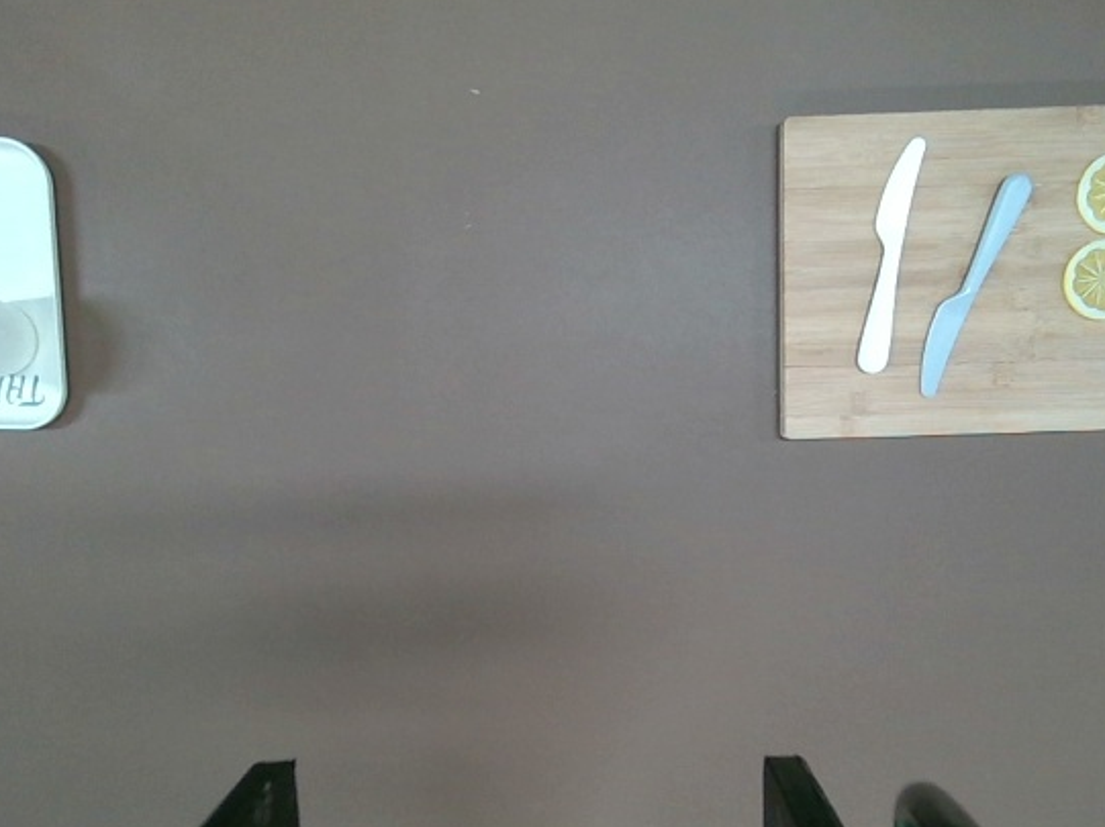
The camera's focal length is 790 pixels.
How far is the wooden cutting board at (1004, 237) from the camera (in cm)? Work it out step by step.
True size ≈ 23.8 cm
Endpoints: (1001, 110), (1011, 431)
Size in pixels = √((1011 - 1001)² + (431 - 110)²) = 321 px
Depth = focal length · true size / size in pixels = 790 · 23.8 / 321 = 58.6 cm
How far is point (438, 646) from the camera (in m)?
0.652
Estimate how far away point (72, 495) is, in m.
0.640
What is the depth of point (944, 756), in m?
0.660
